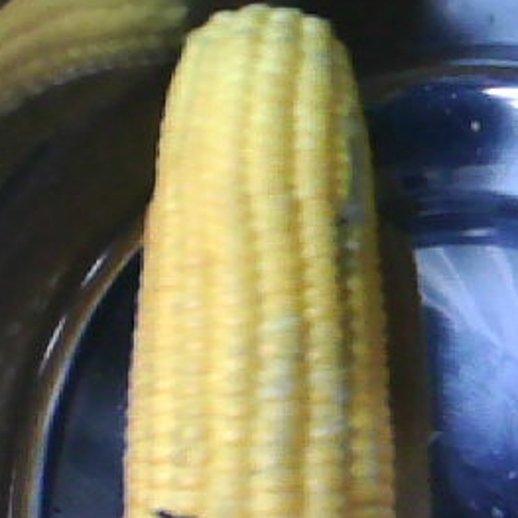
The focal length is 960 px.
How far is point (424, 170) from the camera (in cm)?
21.2
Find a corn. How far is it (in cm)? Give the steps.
Location: (259, 394)
Opposite edges: (130, 417), (386, 403)
Apparent size = sqrt((386 - 130)^2 + (417 - 403)^2) = 256 px
Actual size: about 4.2 cm
Distance from the camera = focal length * actual size / apparent size = 960 * 4.2 / 256 = 15.8 cm
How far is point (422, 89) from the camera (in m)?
0.20
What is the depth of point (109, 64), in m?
0.17
